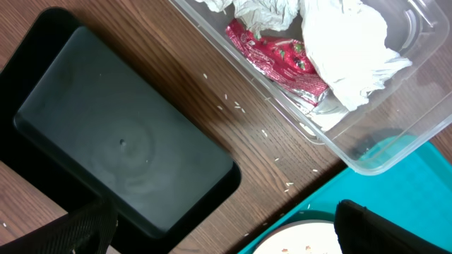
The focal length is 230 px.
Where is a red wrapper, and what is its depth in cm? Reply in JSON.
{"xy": [275, 55], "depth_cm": 23.5}
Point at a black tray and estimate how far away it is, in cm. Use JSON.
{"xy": [41, 159], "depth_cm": 29.7}
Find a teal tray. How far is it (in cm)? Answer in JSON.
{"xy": [405, 194], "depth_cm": 29.1}
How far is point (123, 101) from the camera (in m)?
0.282
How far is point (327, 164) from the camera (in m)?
0.290
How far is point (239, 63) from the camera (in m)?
0.267
